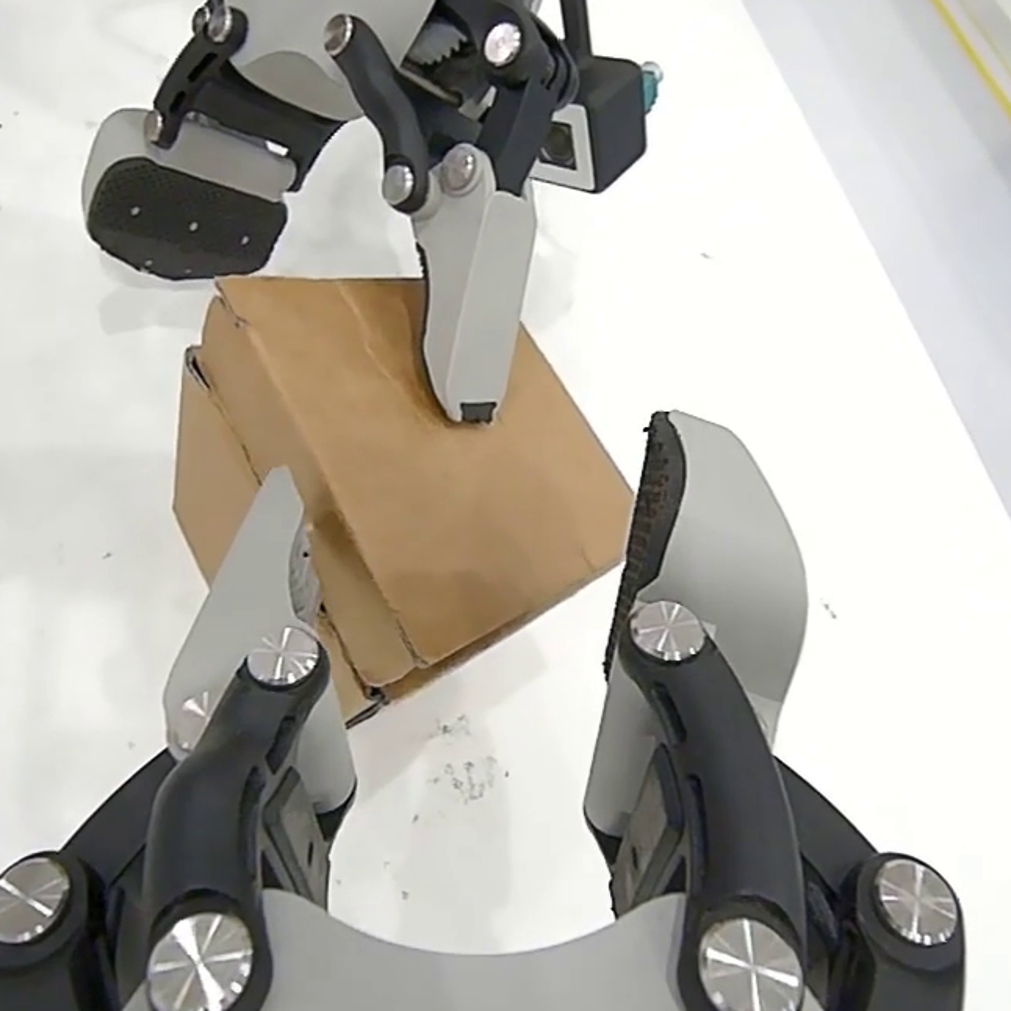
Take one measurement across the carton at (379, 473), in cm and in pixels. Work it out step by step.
True size ≈ 8.7 cm
Endpoints: (252, 276), (490, 644)
Size in the image = √((490 - 252)² + (644 - 276)²) = 438 px
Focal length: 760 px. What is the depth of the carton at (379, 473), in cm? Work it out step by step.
Distance from the camera = focal length · true size / size in the image = 760 · 8.7 / 438 = 15.1 cm
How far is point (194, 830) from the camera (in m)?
0.068
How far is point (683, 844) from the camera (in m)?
0.072
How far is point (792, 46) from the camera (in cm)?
193.8
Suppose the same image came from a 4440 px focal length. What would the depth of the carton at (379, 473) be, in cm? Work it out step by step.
Distance from the camera = focal length · true size / size in the image = 4440 · 8.7 / 438 = 88.2 cm
